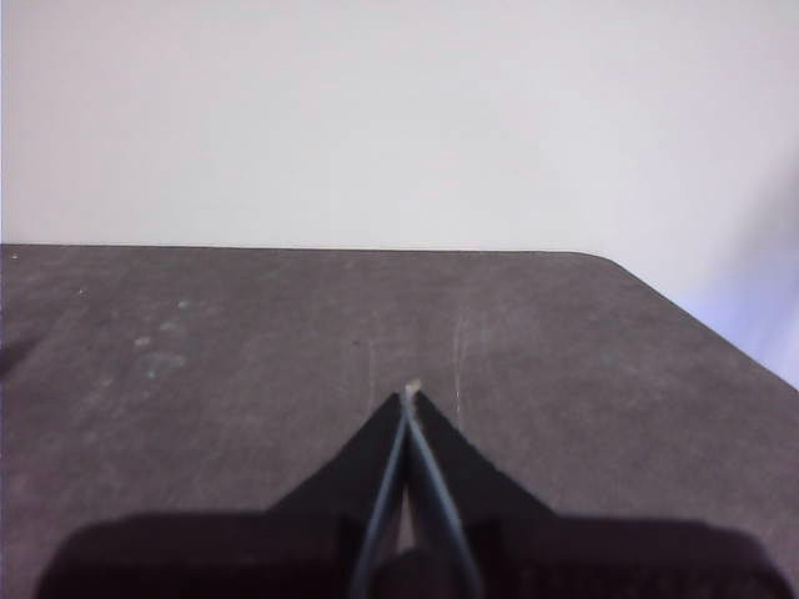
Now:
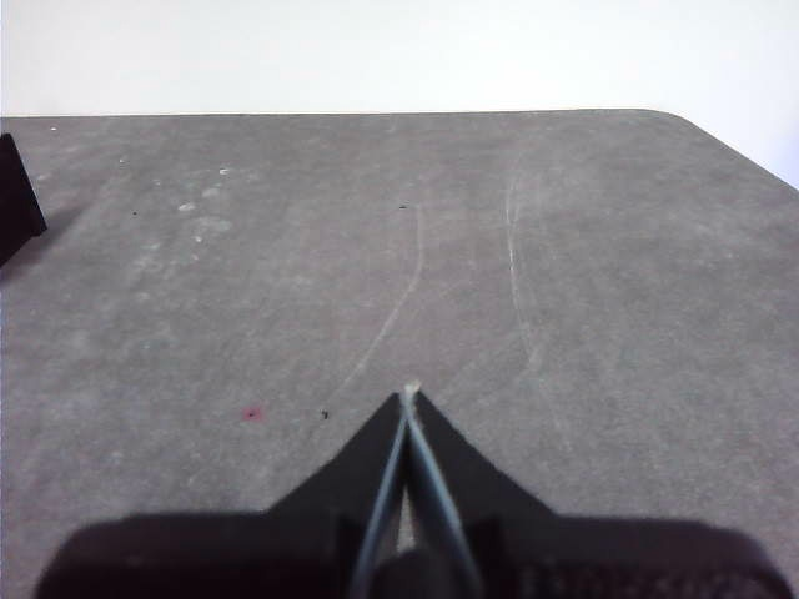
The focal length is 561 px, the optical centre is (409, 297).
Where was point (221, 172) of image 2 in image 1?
[180, 305]
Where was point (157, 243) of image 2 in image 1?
[109, 379]
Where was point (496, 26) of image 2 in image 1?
[444, 179]
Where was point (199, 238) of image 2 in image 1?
[152, 374]
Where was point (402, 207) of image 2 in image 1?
[355, 343]
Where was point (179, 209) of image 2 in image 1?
[134, 342]
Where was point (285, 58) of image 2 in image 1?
[251, 199]
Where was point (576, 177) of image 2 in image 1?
[518, 317]
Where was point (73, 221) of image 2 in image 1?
[24, 354]
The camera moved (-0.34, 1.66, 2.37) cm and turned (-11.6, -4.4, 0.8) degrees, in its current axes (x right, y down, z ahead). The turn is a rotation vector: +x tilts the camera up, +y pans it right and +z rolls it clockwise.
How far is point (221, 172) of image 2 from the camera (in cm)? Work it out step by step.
In image 1: (180, 305)
Lens distortion: small
Without the rotation = (180, 305) rotated by (11.6, 4.4, -0.8) degrees = (225, 194)
Shift in y = 194 - 172 = 22 px
Pixels from centre = 194 - 297 = -103 px
Depth = (focal length * move down - pixels from centre * move ahead) / shift = (561 * 1.66 - (-103) * 2.37) / 22 = (931.26 - (-244.11)) / 22 = 1175.37 / 22 = 53.4 cm
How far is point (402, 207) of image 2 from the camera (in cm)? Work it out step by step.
In image 1: (355, 343)
Lens distortion: small
Without the rotation = (355, 343) rotated by (11.6, 4.4, -0.8) degrees = (398, 229)
Shift in y = 229 - 207 = 22 px
Pixels from centre = 229 - 297 = -68 px
Depth = (focal length * move down - pixels from centre * move ahead) / shift = (561 * 1.66 - (-68) * 2.37) / 22 = (931.26 - (-161.16)) / 22 = 1092.42 / 22 = 49.7 cm
